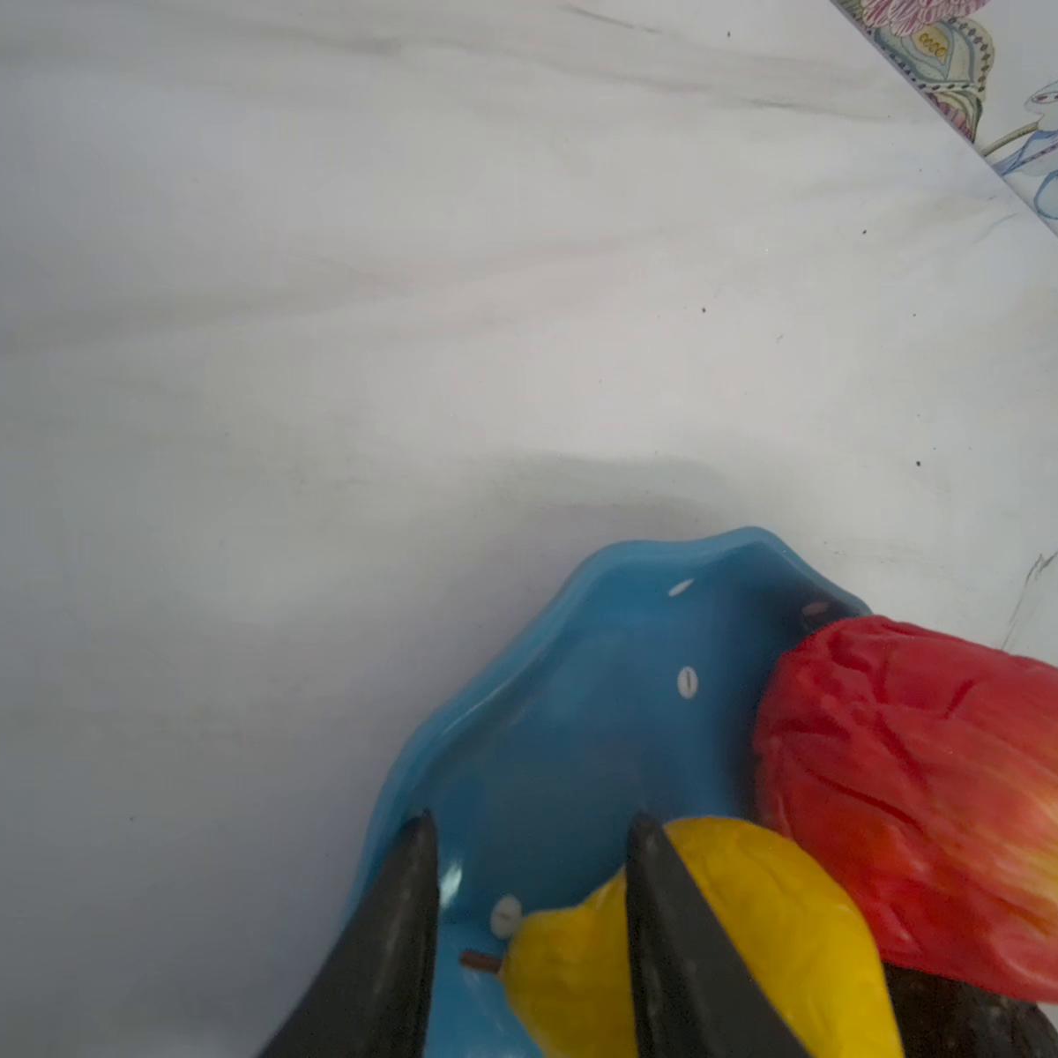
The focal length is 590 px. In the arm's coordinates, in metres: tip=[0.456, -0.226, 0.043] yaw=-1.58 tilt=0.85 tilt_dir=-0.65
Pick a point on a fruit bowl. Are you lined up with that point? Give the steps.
Fruit bowl: pixel (604, 725)
Where the gripper would land, going straight down: (471, 816)
Error right in the picture: about 0.033 m
Error up in the picture: about 0.012 m
Picture right, in the arm's axes = (cos(yaw), sin(yaw)) = (cos(-1.58), sin(-1.58)) = (-0.009, -1.000)
Picture up, in the arm's axes = (-sin(yaw), cos(yaw)) = (1.000, -0.009)
Move = error right * picture right + error up * picture up = 0.033 * (-0.009, -1.000) + 0.012 * (1.000, -0.009) = (0.012, -0.033) m
Target = tip + move = (0.456, -0.226) + (0.012, -0.033) = (0.468, -0.259) m
Length of the move = sqrt(0.012^2 + (-0.033)^2) = 0.035 m
Lined up (within 0.02 m)? 0.035 >= 0.02, so no
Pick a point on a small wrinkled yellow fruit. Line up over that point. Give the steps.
Small wrinkled yellow fruit: pixel (792, 920)
Where the gripper would land, going straight down: (471, 816)
Error right in the picture: about 0.029 m
Error up in the picture: about -0.008 m
Picture right, in the arm's axes = (cos(yaw), sin(yaw)) = (cos(-1.58), sin(-1.58)) = (-0.009, -1.000)
Picture up, in the arm's axes = (-sin(yaw), cos(yaw)) = (1.000, -0.009)
Move = error right * picture right + error up * picture up = 0.029 * (-0.009, -1.000) + (-0.008) * (1.000, -0.009) = (-0.008, -0.029) m
Target = tip + move = (0.456, -0.226) + (-0.008, -0.029) = (0.448, -0.255) m
Length of the move = sqrt((-0.008)^2 + (-0.029)^2) = 0.030 m
Lined up to begin with (within 0.02 m)? 0.030 >= 0.02, so no
